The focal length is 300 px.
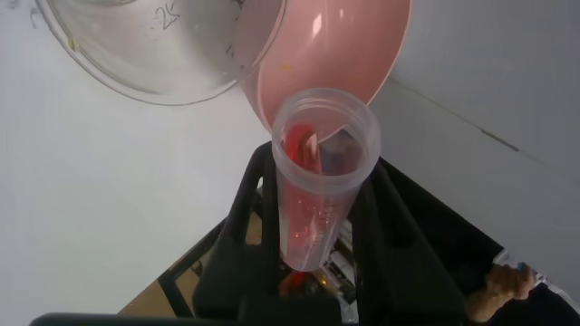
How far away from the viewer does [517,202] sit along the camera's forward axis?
0.360m

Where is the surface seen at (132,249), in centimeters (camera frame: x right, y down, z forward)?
(-16.1, 8.7, 30.4)

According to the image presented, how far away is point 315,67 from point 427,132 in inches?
8.98

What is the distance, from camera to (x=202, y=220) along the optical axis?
1.152 ft

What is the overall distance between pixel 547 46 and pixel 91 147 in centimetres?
35.7

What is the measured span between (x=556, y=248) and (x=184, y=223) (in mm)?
441

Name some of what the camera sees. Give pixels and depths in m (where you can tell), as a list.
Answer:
- beaker [149, 45]
- bowl [337, 54]: 0.272 m

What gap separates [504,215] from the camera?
0.381 meters

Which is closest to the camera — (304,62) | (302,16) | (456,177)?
(302,16)

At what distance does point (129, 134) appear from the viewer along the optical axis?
22.3 cm

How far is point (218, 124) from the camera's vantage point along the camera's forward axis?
0.276 metres

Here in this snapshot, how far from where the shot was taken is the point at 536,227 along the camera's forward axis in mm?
356

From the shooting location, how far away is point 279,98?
0.275 meters

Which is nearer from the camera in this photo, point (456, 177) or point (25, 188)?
point (25, 188)

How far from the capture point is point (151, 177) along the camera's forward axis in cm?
26.3

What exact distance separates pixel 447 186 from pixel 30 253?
18.97 inches

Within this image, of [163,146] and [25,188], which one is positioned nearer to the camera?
[25,188]

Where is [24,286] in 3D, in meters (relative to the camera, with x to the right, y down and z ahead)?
(-0.223, 0.102, 0.246)
